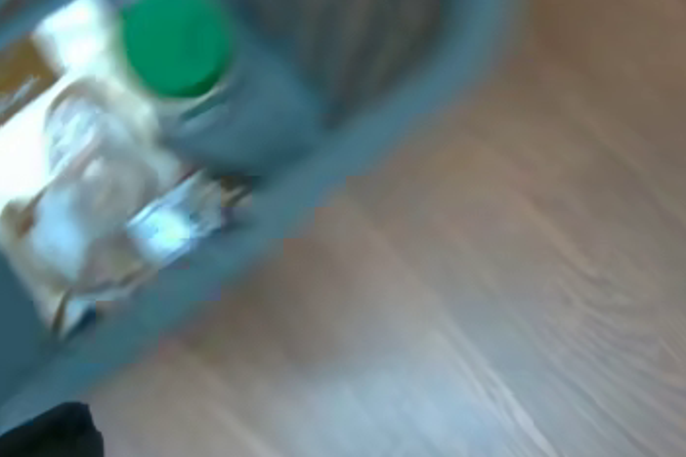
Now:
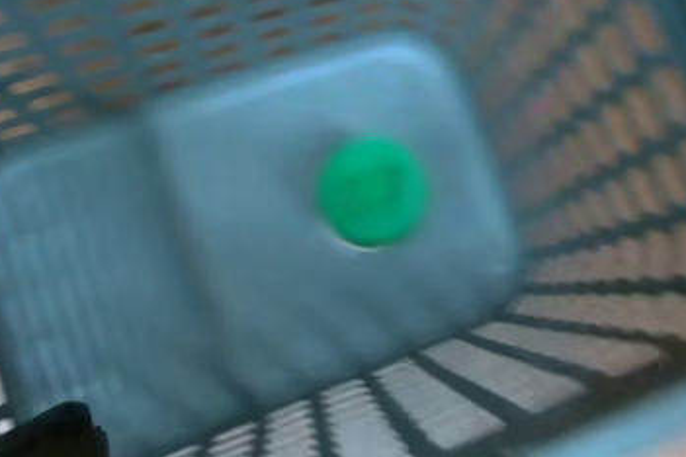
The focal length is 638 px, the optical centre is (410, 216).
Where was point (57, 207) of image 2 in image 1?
out of view
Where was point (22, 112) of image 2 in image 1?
out of view
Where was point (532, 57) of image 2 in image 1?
out of view
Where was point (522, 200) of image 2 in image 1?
[318, 70]
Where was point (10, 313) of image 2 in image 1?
out of view
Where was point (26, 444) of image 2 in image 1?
on the gripper
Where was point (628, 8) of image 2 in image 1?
out of view
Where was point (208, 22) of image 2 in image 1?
out of view
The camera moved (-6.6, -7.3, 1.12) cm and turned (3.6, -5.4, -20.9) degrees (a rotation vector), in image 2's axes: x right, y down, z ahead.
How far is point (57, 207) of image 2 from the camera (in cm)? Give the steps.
In image 1: out of view, so can't triangulate
Estimated depth ≈ 43.1 cm
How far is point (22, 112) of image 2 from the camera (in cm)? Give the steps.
In image 1: out of view, so can't triangulate
Estimated depth ≈ 40.2 cm
